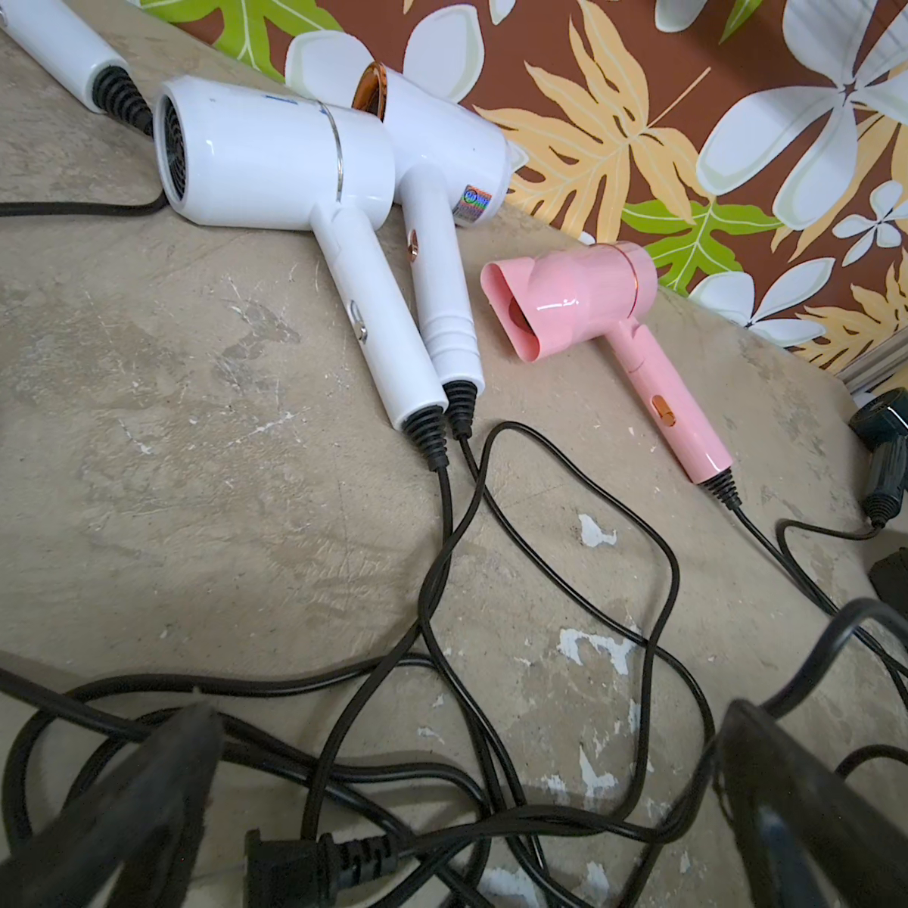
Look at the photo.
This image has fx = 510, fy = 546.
[request] Is the plug at column 300, row 872 to the right of the parallel jaws? Answer yes or no.
[reply] No.
[request] If the goal is clearance from the pink blow dryer at column 563, row 297, is the correct sideways move for the gripper right or left?
[reply] Left.
[request] Is the plug at column 300, row 872 down or up from the pink blow dryer at column 563, row 297 as it appears in the image?
[reply] Down.
